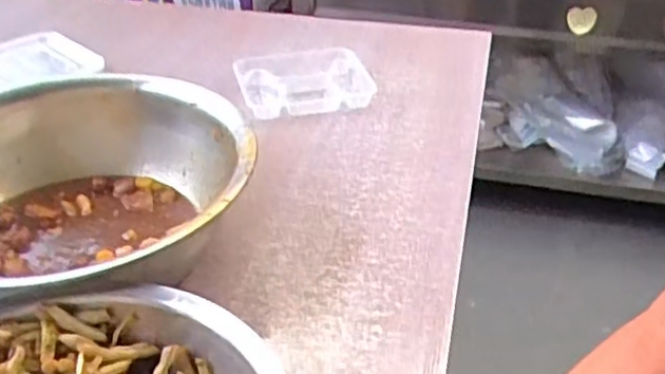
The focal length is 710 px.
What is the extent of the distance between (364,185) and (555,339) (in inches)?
48.60

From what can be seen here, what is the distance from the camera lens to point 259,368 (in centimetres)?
57.9

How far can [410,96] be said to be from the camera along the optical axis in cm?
118.8

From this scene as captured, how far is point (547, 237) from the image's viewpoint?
6.897 ft

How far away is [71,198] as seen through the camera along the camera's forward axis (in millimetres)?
910

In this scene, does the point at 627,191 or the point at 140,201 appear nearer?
the point at 140,201

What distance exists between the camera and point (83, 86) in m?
0.934

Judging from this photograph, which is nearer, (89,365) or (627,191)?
(89,365)

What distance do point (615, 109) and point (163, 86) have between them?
173.7 cm

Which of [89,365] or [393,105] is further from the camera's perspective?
[393,105]

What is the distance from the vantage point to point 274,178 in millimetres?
965

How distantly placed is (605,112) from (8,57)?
176.1cm

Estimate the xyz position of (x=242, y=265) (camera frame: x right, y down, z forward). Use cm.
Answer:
(-10.6, 9.3, 83.5)

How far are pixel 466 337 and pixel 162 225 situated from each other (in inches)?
46.38

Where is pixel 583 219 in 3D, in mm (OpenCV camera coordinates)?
(758, 97, 2142)

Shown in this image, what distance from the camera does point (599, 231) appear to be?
6.959 ft

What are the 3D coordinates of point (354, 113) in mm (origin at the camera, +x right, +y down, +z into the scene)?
(34, -117, 1127)

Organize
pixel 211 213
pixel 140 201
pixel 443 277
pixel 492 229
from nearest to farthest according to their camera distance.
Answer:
pixel 211 213, pixel 443 277, pixel 140 201, pixel 492 229

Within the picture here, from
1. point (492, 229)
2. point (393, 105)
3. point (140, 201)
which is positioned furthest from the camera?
point (492, 229)

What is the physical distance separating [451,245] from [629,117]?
1.611 m

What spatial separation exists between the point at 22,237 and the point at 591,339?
1.590 meters

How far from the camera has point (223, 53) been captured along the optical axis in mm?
1247

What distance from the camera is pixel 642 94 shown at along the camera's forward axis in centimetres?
222.2
